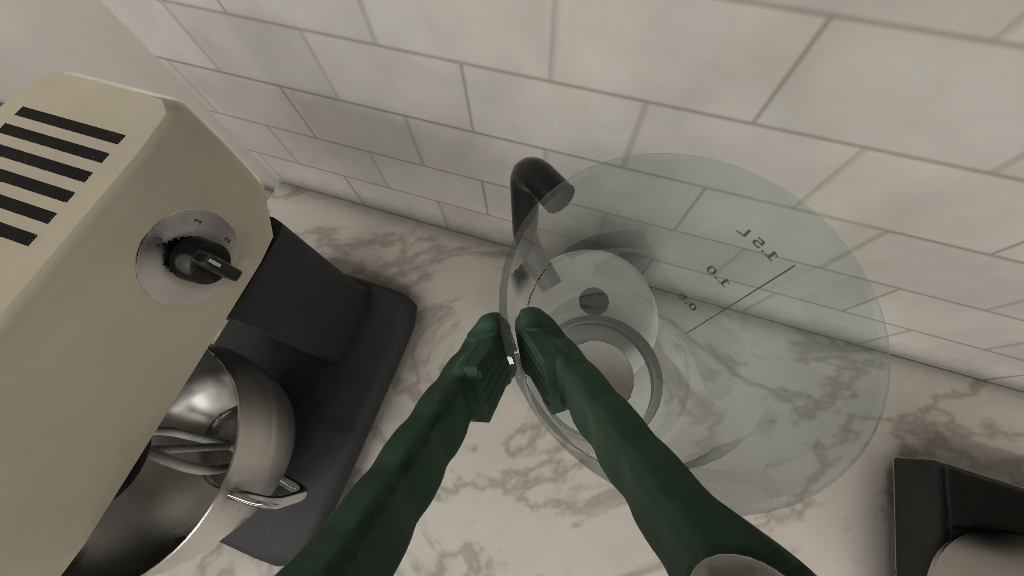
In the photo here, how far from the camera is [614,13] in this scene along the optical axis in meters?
0.229

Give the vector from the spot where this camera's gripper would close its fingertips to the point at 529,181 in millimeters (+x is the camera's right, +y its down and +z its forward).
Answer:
(7, -79, 14)

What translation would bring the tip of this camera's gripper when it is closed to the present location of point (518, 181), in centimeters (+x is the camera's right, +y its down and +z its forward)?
(0.2, -8.2, 2.4)

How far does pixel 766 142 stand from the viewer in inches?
10.80

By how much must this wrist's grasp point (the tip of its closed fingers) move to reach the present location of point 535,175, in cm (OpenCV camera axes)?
(1.0, -8.1, 1.1)

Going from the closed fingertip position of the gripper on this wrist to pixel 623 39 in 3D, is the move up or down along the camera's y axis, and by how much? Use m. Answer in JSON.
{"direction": "up", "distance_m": 0.186}

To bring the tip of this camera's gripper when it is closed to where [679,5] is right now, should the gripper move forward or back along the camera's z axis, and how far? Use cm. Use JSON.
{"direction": "forward", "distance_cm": 3.9}

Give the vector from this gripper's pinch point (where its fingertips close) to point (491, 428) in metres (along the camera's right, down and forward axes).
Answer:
(-0.028, 0.157, 0.304)

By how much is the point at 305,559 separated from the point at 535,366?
0.092 meters

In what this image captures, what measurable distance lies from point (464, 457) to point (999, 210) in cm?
52.9

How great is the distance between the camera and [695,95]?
0.851ft

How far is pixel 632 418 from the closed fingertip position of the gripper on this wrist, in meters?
0.083

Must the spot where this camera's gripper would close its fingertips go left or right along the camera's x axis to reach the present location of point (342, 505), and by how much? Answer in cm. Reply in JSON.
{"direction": "left", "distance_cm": 4.2}

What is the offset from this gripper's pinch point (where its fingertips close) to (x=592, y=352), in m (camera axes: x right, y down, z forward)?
(0.065, 0.029, 0.132)

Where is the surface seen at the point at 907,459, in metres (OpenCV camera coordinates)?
(0.453, 0.196, 0.424)

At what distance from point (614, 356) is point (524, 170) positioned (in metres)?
0.182

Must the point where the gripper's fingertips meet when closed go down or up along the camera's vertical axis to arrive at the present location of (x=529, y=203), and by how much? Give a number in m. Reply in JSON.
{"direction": "up", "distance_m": 0.075}

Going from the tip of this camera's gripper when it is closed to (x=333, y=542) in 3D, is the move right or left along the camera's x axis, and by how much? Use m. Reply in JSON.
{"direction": "left", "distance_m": 0.040}

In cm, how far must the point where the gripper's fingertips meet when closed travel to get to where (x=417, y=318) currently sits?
38.8

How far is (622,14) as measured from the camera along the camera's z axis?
22.8cm
